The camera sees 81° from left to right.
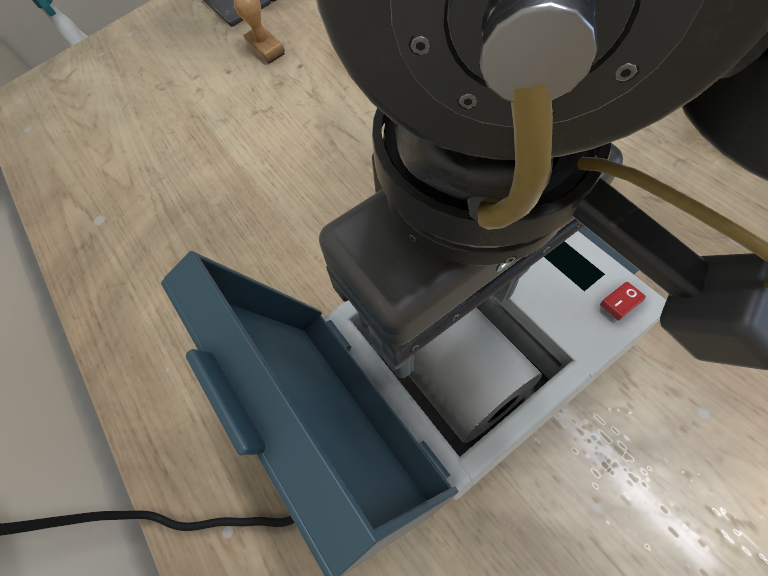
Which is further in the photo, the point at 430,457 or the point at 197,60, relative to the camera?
the point at 197,60

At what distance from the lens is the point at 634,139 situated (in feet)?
1.475

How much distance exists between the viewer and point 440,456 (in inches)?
10.87

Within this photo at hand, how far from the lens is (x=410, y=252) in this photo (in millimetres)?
150

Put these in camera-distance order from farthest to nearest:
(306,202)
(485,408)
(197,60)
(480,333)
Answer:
(197,60) → (306,202) → (480,333) → (485,408)

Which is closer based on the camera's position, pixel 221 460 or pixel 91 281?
pixel 221 460

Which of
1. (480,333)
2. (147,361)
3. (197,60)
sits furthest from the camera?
(197,60)

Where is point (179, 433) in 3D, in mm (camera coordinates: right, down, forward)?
(-178, 127, 393)

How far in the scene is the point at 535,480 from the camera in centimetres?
33.1

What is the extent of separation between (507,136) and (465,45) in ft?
0.076

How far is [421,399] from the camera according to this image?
35.9cm

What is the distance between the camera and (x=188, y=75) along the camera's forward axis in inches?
24.34

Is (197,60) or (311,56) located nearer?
(311,56)

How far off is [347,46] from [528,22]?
0.033m

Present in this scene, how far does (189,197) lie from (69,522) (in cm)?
34.0

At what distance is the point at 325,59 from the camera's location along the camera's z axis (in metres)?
0.585

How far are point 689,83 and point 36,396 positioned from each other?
18.83 inches

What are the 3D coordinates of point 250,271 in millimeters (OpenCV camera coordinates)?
(-135, -17, 456)

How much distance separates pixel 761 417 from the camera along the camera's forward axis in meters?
0.325

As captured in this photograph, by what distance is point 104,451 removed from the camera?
413mm

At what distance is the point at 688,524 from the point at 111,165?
2.230 ft

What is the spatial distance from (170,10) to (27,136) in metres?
0.285

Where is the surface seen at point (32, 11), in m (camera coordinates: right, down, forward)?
(-0.937, -0.737, 1.202)
